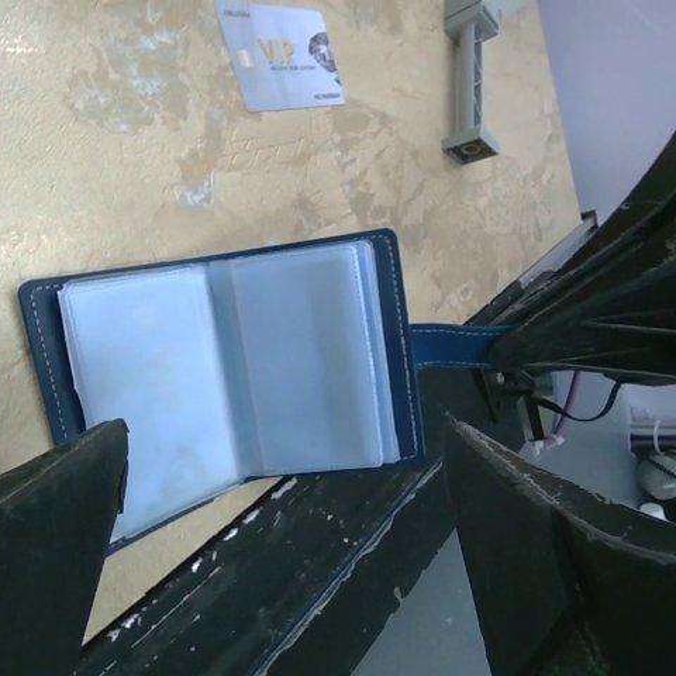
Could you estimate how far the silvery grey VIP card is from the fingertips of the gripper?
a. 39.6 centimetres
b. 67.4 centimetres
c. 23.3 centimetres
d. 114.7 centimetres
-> c
